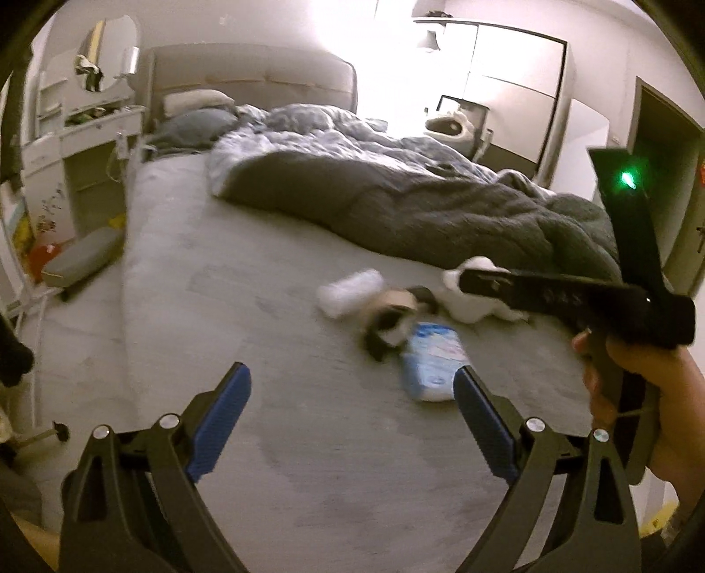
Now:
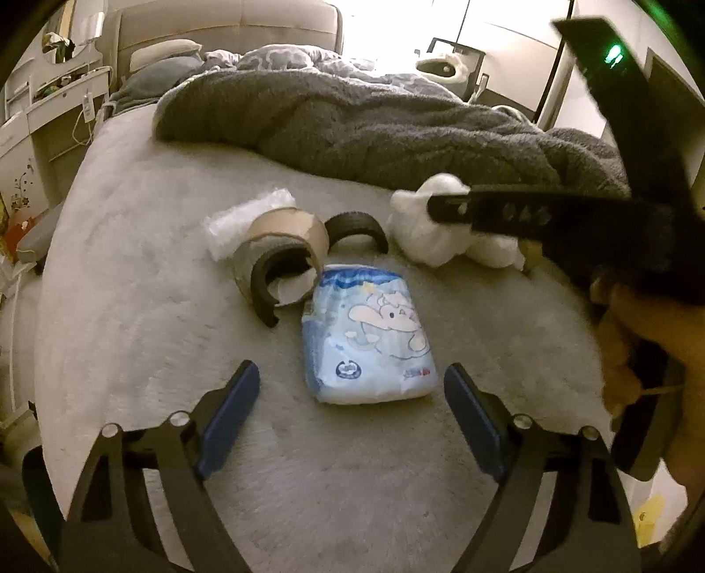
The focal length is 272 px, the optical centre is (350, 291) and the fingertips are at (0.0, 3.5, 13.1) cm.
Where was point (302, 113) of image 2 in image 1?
[365, 201]
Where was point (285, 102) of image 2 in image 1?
[352, 190]
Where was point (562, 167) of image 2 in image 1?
[555, 239]
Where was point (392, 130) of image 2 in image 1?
[433, 218]
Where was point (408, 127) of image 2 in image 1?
[443, 214]
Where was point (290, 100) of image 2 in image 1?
[356, 189]
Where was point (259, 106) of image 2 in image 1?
[330, 192]
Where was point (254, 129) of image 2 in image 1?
[324, 210]
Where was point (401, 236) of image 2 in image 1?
[448, 303]
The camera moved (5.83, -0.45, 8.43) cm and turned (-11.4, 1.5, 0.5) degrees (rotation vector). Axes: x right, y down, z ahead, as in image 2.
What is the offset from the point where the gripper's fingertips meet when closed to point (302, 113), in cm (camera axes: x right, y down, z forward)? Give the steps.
Same point in image 1: (365, 201)
Lens distortion: too large to triangulate
Depth by eye ≈ 22.6 cm
Right of the camera ≈ -4.8 cm
Down from the camera ≈ -17.7 cm
Offset = (right, down, depth) - fingertips = (-4.8, -17.7, 22.6) - (0.0, 3.5, 13.1) = (-4.8, -21.2, 9.5) cm
If I closed now, would that point be between the fingertips? no
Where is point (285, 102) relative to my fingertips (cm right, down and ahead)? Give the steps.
Same point in image 1: (352, 190)
Lens distortion: too large to triangulate
Depth by eye ≈ 21.9 cm
Right of the camera ≈ -6.5 cm
Down from the camera ≈ -19.0 cm
Offset = (right, down, depth) - fingertips = (-6.5, -19.0, 21.9) - (0.0, 3.5, 13.1) = (-6.5, -22.5, 8.8) cm
If I closed now, would that point be between the fingertips? no
